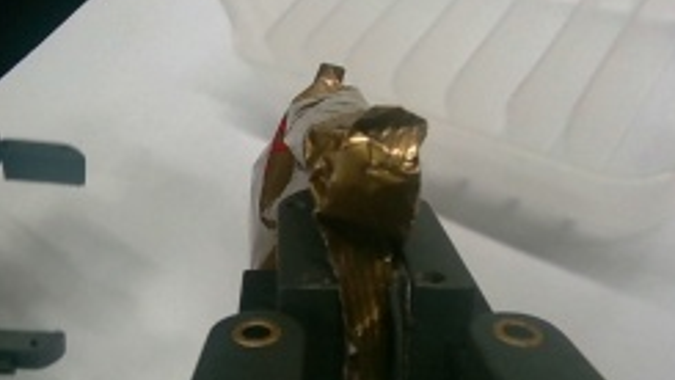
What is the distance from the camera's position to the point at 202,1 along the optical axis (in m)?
0.452

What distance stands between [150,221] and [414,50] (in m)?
0.172

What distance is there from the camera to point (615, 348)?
231 millimetres

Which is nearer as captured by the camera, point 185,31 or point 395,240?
point 395,240

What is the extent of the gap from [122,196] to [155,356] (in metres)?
0.111

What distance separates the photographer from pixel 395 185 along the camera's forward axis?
9.2 centimetres

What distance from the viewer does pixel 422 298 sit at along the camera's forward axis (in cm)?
7.9

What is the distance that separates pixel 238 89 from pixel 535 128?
186 millimetres

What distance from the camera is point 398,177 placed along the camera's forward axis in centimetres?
9.1

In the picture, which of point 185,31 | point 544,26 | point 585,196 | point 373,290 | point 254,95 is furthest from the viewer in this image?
point 185,31

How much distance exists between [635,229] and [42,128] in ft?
1.232

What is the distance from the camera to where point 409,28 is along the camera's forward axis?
0.993 ft

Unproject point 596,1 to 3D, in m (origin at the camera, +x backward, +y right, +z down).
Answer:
(-0.314, 0.131, -0.095)

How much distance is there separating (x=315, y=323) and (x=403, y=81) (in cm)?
22.6

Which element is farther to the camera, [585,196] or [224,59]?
[224,59]

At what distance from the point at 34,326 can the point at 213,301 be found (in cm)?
10.8

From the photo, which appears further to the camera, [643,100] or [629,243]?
[643,100]

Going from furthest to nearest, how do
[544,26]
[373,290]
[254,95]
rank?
[254,95] > [544,26] > [373,290]

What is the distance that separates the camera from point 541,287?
0.252 metres

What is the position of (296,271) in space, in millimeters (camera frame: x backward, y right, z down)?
(-86, -6, 12)

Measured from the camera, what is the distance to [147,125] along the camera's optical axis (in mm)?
386

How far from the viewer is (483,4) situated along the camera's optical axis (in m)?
0.317

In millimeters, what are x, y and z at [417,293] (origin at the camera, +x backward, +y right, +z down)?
(-79, 10, 14)
